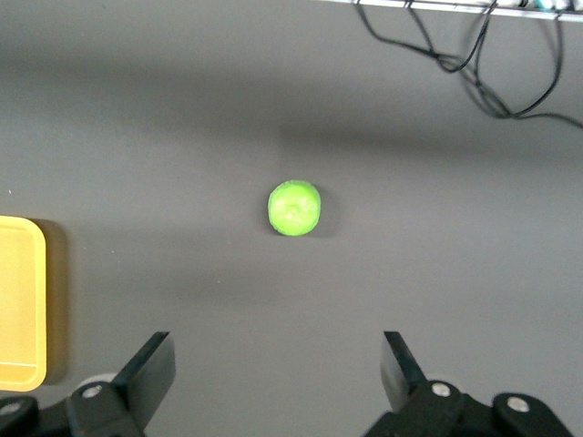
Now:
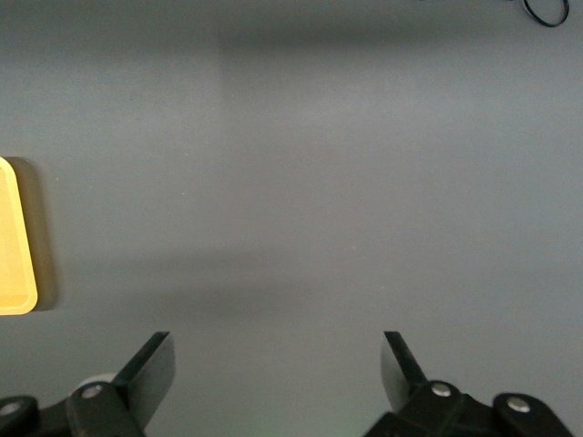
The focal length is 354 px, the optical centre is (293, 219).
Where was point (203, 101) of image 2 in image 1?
[256, 187]
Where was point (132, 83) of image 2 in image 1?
[183, 159]
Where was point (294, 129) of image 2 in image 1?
[348, 228]
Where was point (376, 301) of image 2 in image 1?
hidden
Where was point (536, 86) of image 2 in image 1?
out of view
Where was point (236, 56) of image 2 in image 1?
[297, 146]
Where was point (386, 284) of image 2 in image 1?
hidden
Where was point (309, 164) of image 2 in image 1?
[358, 265]
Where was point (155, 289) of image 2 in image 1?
[175, 373]
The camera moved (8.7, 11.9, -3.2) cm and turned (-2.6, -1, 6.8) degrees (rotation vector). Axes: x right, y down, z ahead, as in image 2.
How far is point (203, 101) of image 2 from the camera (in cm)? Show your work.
Same point in image 1: (256, 187)
Lens distortion: small
With the camera's turn undone = (256, 187) rotated by (2.6, 1, -6.8) degrees = (258, 175)
Parallax in y = 175 - 101 = 74 px
Pixels from centre = 175 - 219 = -44 px
Depth = (focal length * move down - pixels from centre * move ahead) / parallax = (354 * 11.9 - (-44) * (-3.2)) / 74 = (4212.6 - 140.8) / 74 = 4071.8 / 74 = 55.0 cm
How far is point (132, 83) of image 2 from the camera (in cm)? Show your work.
Same point in image 1: (183, 159)
Lens distortion: small
With the camera's turn undone = (183, 159) rotated by (2.6, 1, -6.8) degrees = (182, 156)
Parallax in y = 156 - 83 = 73 px
Pixels from centre = 156 - 219 = -63 px
Depth = (focal length * move down - pixels from centre * move ahead) / parallax = (354 * 11.9 - (-63) * (-3.2)) / 73 = (4212.6 - 201.6) / 73 = 4011 / 73 = 54.9 cm
